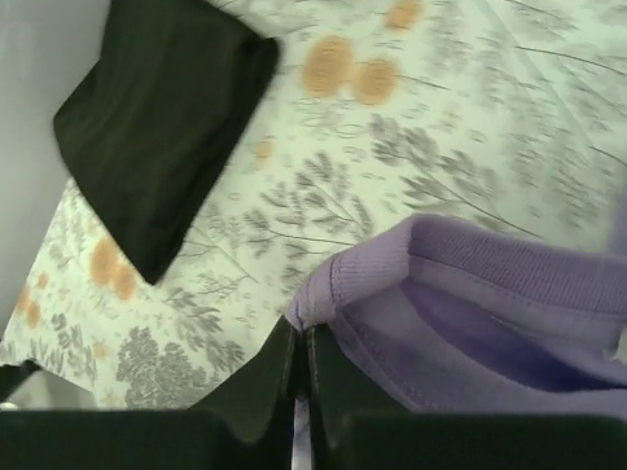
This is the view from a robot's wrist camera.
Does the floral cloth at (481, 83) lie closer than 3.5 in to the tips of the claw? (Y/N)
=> N
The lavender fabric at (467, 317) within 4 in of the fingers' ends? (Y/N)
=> Y
